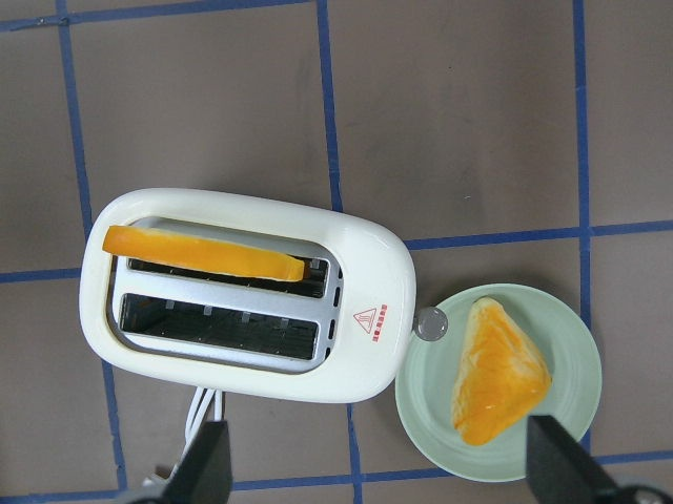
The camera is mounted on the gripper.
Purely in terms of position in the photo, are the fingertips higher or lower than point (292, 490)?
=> Higher.
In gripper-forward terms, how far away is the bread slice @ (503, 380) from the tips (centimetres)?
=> 27.4cm.
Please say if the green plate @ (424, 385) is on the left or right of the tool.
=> Right.
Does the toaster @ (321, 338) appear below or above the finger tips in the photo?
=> Above.
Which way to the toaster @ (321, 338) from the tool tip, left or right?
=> Left.
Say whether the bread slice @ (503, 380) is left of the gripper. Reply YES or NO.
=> NO.
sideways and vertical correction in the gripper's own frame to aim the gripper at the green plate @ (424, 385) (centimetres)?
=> Right 7.3cm / down 11.3cm.
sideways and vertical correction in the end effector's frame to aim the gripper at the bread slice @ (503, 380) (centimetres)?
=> Right 13.6cm / down 8.9cm.
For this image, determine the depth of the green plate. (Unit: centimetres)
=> 49.1cm.
